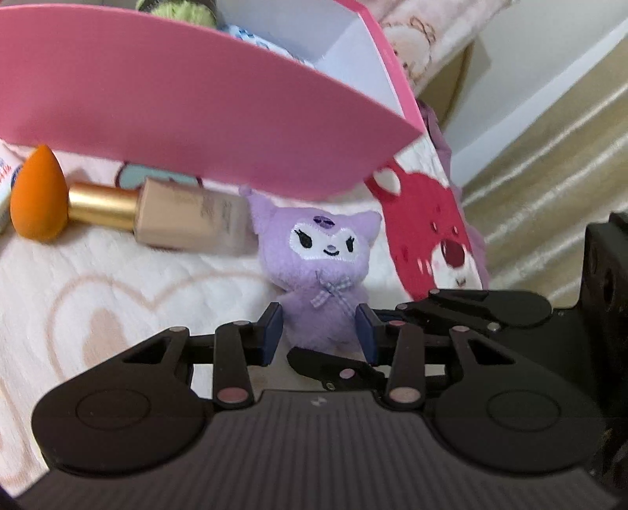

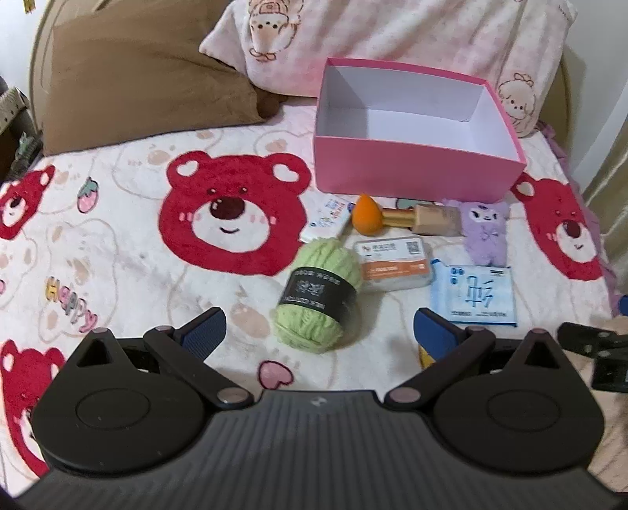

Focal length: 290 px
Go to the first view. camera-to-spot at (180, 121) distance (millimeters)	136
